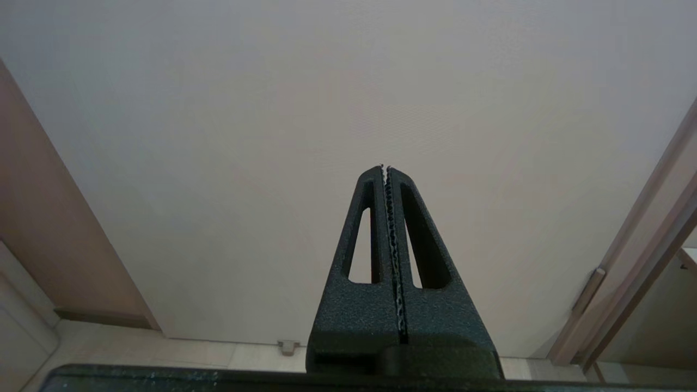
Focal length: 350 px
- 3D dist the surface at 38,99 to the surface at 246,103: 31.9cm
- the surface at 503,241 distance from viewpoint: 58.2cm
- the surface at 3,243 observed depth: 82.1cm
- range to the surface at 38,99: 51.3cm
